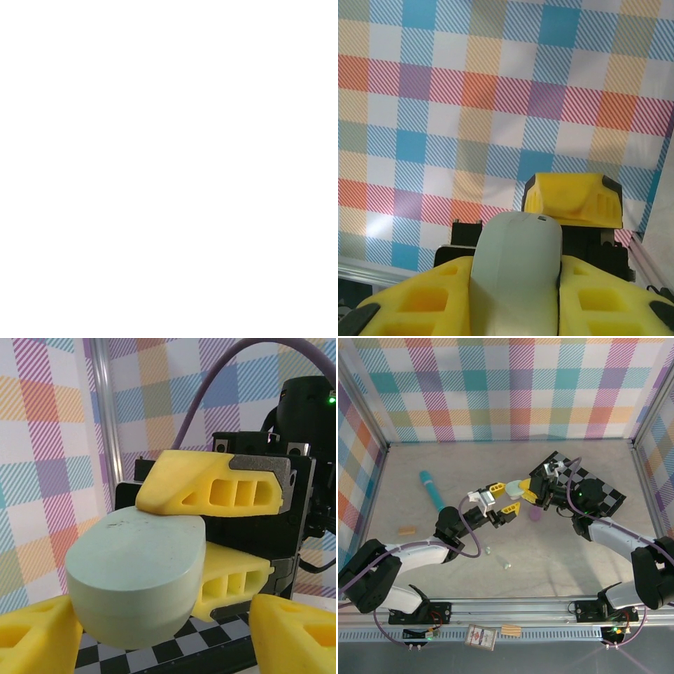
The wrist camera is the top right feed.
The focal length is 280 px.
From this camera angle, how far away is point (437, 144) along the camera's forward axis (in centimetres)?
75.9

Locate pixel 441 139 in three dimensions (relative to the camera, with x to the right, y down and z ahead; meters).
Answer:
(-0.177, -0.078, 0.754)

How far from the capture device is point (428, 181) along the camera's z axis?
2.581 ft

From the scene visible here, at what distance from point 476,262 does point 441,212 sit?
0.755 m

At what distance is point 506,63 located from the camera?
687mm

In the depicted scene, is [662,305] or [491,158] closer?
[662,305]

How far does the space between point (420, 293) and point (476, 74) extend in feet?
2.265

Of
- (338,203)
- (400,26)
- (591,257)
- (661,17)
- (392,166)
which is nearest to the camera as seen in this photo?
(591,257)

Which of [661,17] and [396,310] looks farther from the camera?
[661,17]

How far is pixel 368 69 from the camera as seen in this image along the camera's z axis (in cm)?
73.8

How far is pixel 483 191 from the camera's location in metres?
0.770

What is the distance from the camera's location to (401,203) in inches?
32.14

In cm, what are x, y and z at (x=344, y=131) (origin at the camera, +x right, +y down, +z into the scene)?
(-46.3, -10.6, 79.0)

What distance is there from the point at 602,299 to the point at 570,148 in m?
0.663

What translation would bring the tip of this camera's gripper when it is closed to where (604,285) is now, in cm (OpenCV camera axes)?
(2.3, -0.5, -2.3)

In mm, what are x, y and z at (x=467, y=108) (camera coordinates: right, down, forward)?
(-100, -156, 725)

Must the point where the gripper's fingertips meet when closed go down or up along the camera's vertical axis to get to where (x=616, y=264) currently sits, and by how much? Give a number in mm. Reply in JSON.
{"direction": "down", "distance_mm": 26}

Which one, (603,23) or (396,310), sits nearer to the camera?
(396,310)

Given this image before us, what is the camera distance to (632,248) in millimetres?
728

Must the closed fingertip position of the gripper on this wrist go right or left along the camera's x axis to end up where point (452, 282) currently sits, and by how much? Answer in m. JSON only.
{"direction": "left", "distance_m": 0.017}

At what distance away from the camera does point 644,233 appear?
670 millimetres

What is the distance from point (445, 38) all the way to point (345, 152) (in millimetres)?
439

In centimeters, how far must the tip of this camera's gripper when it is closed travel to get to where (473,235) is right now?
11.2

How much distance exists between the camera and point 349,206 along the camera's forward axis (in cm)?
84.7

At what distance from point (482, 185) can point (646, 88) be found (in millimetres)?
483

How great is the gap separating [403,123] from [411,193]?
0.202m

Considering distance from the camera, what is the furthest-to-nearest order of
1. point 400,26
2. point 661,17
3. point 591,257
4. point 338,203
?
point 338,203 > point 400,26 > point 661,17 > point 591,257
